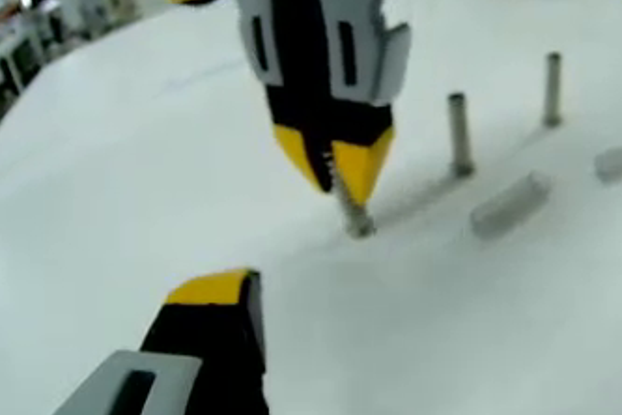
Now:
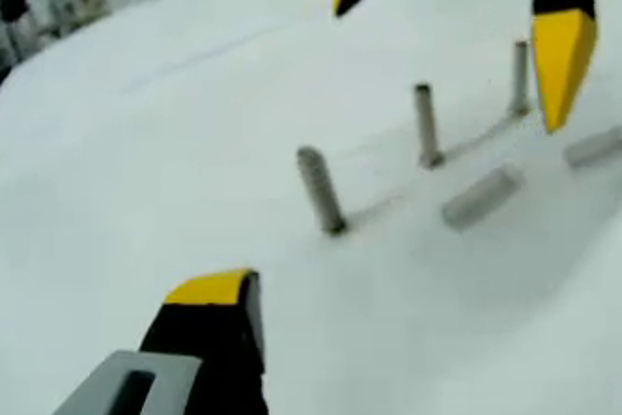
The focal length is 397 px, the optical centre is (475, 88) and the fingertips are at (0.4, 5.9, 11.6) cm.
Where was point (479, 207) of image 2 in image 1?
[507, 216]
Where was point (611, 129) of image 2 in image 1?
out of view
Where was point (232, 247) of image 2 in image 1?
[249, 250]
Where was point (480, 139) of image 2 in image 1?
[512, 148]
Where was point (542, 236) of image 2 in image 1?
[569, 245]
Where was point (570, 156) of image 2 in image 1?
[600, 165]
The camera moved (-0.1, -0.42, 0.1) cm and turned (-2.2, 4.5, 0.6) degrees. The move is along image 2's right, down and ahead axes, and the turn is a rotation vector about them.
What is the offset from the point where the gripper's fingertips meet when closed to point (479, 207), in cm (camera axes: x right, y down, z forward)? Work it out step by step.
In image 1: (507, 216)
Lens distortion: small
Corrected for the turn = (507, 216) rotated by (2.2, -4.5, -0.6) degrees = (477, 199)
Parallax in y = 199 - 207 = -8 px, too small to triangulate
Depth ≈ 22.4 cm
Right of the camera ≈ 0.3 cm
Down from the camera ≈ 7.0 cm
Offset = (right, down, depth) - fingertips = (0.3, 7.0, 22.4) - (0.4, 5.9, 11.6) = (-0.1, 1.1, 10.8) cm
Is that point where the fingertips would close? no
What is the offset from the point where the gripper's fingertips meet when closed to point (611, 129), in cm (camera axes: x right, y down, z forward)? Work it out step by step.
In image 1: out of view, so can't triangulate
Depth ≈ 26.7 cm
Right of the camera ≈ 9.6 cm
Down from the camera ≈ 2.9 cm
Offset = (right, down, depth) - fingertips = (9.6, 2.9, 26.7) - (0.4, 5.9, 11.6) = (9.2, -3.0, 15.1) cm
Is that point where the fingertips would close? no
